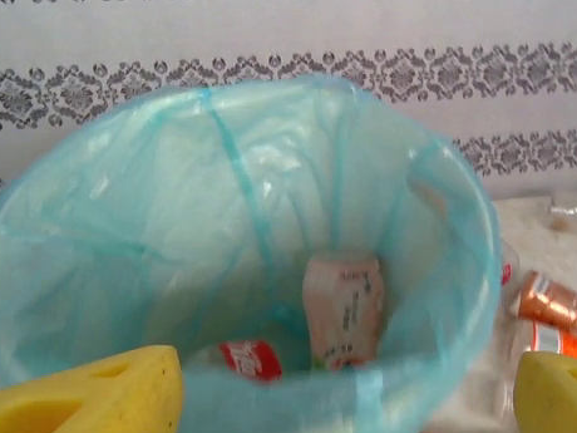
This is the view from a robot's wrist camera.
If the pink bottle seen at [343, 309] is nudged a bit to the right in the camera view, does the horizontal gap between it and the red-label bottle seen at [250, 360] shrink? Answer: no
Listing the pink bottle seen at [343, 309] and the red-label bottle seen at [250, 360] by position from left to right, someone accidentally reversed the order. Which ended up last, the pink bottle seen at [343, 309] or the red-label bottle seen at [250, 360]? Answer: the red-label bottle
